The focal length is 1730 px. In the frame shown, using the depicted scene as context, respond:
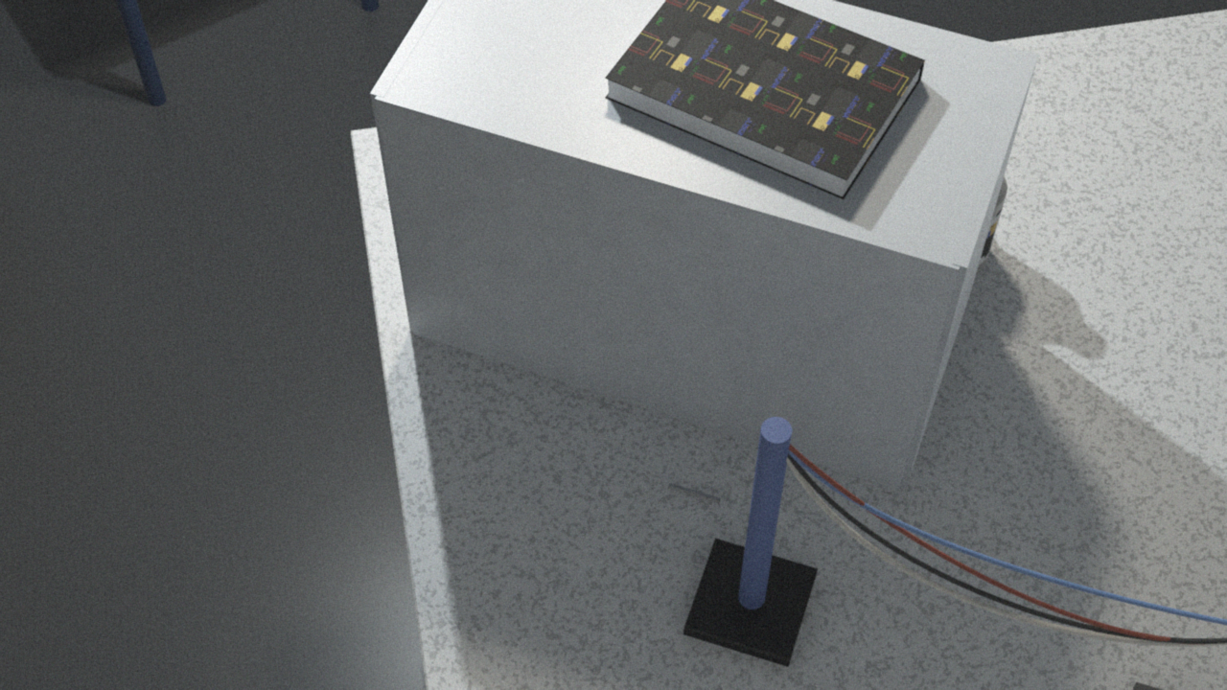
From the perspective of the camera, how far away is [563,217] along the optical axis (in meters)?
1.412

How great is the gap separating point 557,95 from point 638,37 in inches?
3.15

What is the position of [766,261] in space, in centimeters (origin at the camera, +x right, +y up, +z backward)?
(12.0, 6.6, -135.9)

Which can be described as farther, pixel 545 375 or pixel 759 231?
pixel 545 375

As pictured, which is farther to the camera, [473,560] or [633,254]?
[473,560]

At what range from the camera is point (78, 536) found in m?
2.279

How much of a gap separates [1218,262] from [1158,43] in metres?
0.297

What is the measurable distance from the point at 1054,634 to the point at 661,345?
41.6 centimetres

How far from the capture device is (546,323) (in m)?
1.547

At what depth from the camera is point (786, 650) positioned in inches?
56.96

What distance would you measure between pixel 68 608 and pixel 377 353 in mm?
539

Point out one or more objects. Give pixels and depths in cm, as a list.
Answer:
- book (768, 85): 135.6 cm

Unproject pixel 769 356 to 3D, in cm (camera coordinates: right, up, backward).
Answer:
(13.1, -0.9, -146.0)

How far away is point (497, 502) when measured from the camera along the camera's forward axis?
154.4cm

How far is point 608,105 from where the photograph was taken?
1375 mm

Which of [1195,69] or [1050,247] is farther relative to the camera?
[1195,69]

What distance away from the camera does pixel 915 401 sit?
4.703 feet

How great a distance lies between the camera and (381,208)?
1.736m
